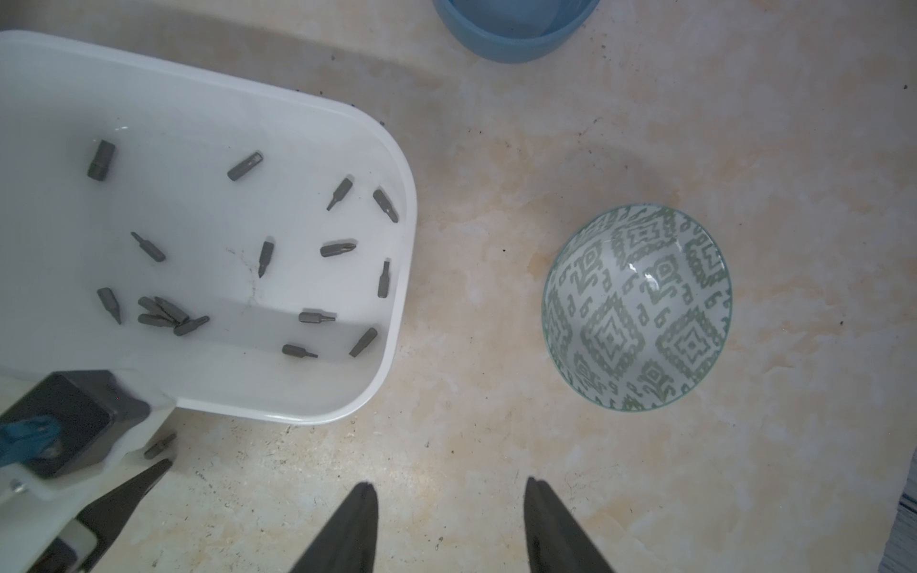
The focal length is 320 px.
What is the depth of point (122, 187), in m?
0.22
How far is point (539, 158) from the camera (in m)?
0.24
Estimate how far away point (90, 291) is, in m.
0.23
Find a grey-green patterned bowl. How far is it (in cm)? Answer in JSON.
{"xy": [638, 285], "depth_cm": 23.9}
